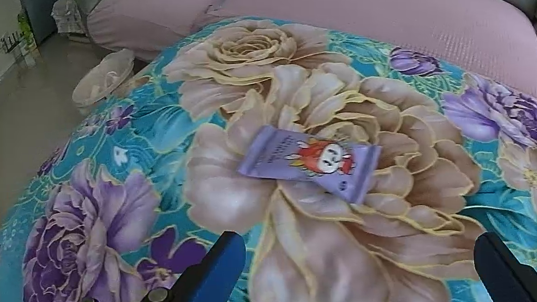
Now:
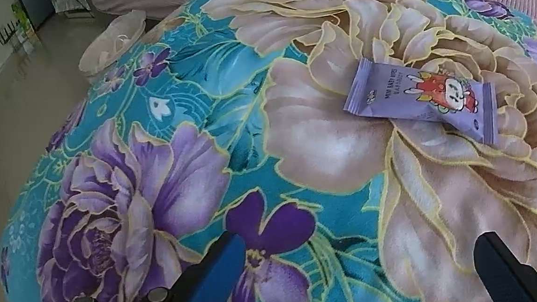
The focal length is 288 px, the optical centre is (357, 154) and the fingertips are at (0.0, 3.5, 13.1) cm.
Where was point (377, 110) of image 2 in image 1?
[261, 172]
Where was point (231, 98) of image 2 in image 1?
[168, 154]
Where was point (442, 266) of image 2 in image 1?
out of view
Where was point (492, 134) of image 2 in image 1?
[358, 194]
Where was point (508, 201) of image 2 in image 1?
[373, 254]
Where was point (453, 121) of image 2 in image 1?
[321, 183]
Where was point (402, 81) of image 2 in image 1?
[289, 147]
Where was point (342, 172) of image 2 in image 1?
[233, 219]
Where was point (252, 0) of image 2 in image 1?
[201, 66]
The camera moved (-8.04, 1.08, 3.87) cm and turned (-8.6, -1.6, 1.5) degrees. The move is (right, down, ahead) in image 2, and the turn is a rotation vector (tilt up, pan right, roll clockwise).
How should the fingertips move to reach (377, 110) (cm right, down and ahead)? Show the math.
Same point in image 1: (261, 172)
Lens distortion: small
Without the rotation = (261, 172) rotated by (8.6, 1.6, -1.5) degrees = (270, 131)
Parallax in x = 270 − 377 = -107 px
Pixels from centre = 270 − 357 = -87 px
Depth = (focal length × move right − pixels from centre × move ahead) ÷ parallax = (288 × (-8.04) − (-87) × 3.87) ÷ (-107) = (-2315.52 − (-336.69)) ÷ (-107) = -1978.83 ÷ (-107) = 18.5 cm
Right of the camera = (x − centre x) × depth ÷ focal length = (377 − 357) × 18.5 ÷ 288 = 1.3 cm
Down from the camera = (y − centre y) × depth ÷ focal length = (110 − 154) × 18.5 ÷ 288 = -2.8 cm
From the fingertips = (right, down, depth) − fingertips = (1.3, -2.8, 18.5) − (0.0, 3.5, 13.1) = (1.3, -6.3, 5.4) cm
If I closed now, would that point be between the fingertips? no
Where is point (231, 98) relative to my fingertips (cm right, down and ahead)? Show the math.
Same point in image 1: (168, 154)
Lens distortion: too large to triangulate
Depth by eye ≈ 19.4 cm
Right of the camera ≈ -9.3 cm
Down from the camera ≈ -4.2 cm
From the fingertips = (right, down, depth) − fingertips = (-9.3, -4.2, 19.4) − (0.0, 3.5, 13.1) = (-9.3, -7.7, 6.3) cm
If I closed now, would that point be between the fingertips? no
